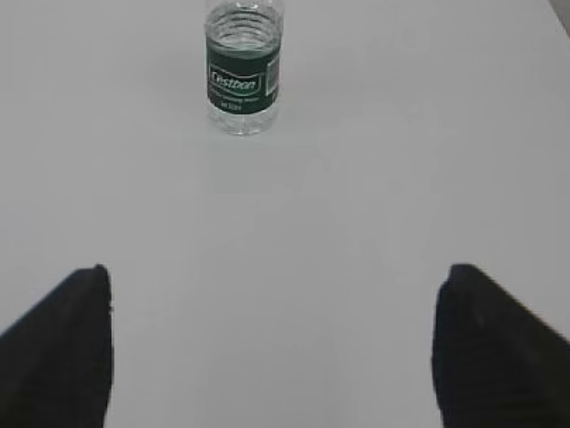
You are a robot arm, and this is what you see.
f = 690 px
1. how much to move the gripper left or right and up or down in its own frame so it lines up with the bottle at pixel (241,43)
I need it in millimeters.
Shift 13 millimeters left and 66 millimeters down.
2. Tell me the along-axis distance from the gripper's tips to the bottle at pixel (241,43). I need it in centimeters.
Something like 38.7 centimeters.
